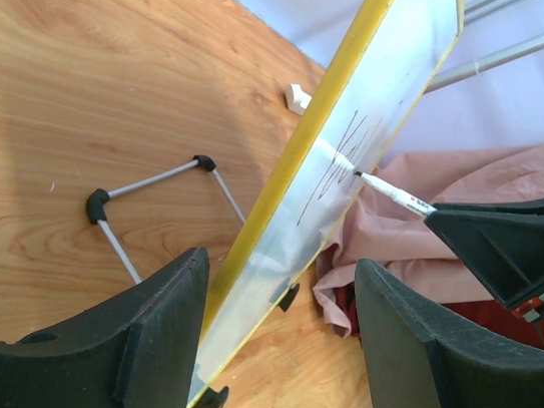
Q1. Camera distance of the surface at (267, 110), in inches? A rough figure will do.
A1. 23in.

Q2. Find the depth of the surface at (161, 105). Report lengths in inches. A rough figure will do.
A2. It's roughly 15in from the lens.

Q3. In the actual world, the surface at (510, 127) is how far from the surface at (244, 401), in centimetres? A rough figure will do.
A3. They're about 71cm apart.

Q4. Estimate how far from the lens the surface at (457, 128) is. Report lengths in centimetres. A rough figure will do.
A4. I'd say 84cm.

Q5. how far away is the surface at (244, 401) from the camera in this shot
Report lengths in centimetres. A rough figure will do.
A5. Somewhere near 36cm.

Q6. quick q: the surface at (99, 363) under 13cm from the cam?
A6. Yes.

